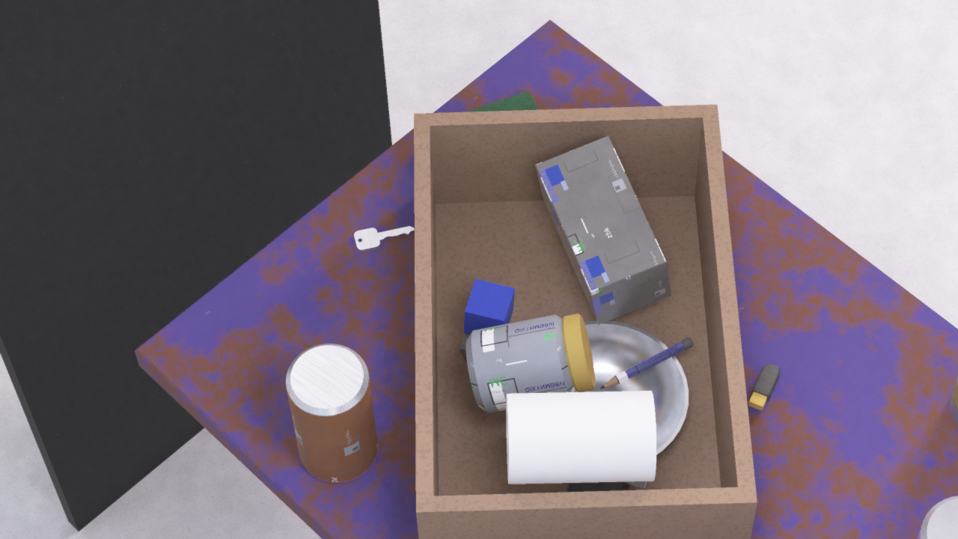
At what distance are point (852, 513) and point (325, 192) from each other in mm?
938

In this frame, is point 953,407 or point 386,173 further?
point 386,173

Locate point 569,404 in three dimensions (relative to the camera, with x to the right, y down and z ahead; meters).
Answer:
(0.069, 0.102, 1.659)

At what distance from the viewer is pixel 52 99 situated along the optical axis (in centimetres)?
205.1

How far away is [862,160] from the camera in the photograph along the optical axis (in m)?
2.876

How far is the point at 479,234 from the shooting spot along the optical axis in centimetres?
194.8

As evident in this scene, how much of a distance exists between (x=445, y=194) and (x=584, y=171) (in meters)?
0.174

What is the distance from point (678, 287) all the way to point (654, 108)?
16.1 centimetres

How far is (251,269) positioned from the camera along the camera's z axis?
6.355 feet

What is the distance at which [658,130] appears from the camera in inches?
74.06

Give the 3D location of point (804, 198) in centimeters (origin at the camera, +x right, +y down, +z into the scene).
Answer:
(42.3, -9.3, 284.6)

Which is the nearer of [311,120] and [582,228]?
[582,228]

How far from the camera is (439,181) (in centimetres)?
193.8

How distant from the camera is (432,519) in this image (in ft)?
5.514

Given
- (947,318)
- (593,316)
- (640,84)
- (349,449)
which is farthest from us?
(640,84)

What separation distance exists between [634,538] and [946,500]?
0.793ft

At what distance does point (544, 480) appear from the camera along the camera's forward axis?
166.7 cm
